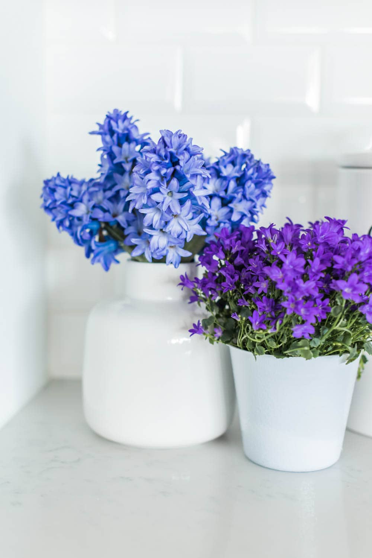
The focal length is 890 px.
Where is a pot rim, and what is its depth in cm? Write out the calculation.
Pixel: (288, 358)
Endpoints: (230, 349), (357, 359)
Size in the image = √((357 - 230)² + (359 - 349)²) = 127 px
True size ≈ 12.5 cm
Distance = focal length · true size / size in the image = 890 · 12.5 / 127 = 87.6 cm
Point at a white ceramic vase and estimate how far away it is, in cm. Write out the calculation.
Pixel: (154, 366)
Endpoints: (130, 260), (173, 446)
Size in the image = √((173 - 130)² + (446 - 260)²) = 191 px
True size ≈ 20.2 cm
Distance = focal length · true size / size in the image = 890 · 20.2 / 191 = 94.1 cm
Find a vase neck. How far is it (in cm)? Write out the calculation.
Pixel: (156, 281)
Endpoints: (125, 281), (192, 278)
Size in the image = √((192 - 125)² + (281 - 278)²) = 67 px
True size ≈ 7.3 cm
Distance = focal length · true size / size in the image = 890 · 7.3 / 67 = 97.0 cm
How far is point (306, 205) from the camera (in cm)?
112.9
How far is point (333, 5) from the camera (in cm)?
109.1
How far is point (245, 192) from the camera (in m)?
0.943
